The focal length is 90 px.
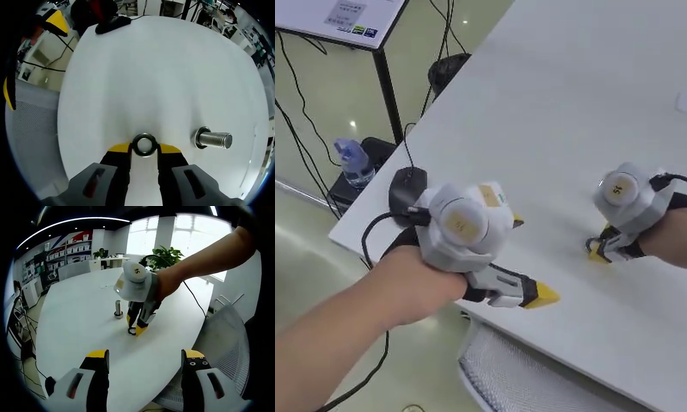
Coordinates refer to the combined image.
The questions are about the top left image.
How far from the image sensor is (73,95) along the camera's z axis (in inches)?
5.59

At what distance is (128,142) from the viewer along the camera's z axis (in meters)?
0.123

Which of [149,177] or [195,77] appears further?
[195,77]

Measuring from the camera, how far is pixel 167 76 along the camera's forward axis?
0.145 meters

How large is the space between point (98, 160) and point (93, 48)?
0.243 meters

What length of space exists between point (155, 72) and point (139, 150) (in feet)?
0.416

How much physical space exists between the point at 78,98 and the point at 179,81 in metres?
0.185

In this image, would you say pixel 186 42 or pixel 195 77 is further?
pixel 186 42

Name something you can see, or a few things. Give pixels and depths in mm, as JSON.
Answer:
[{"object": "upright bolt", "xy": [213, 140], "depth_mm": 76}, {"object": "washer", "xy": [144, 144], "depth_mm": 122}]

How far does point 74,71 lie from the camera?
15.6 cm

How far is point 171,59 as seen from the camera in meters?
0.154

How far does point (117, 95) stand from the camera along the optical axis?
139mm

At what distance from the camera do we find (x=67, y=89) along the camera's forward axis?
0.146 m

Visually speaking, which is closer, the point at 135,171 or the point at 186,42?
the point at 135,171

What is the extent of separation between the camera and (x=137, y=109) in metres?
0.134

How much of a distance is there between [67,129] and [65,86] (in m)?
0.096

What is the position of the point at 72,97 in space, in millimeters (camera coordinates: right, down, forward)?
(-134, -15, 141)

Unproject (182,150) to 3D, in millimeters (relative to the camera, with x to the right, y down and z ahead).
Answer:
(65, 71, 118)
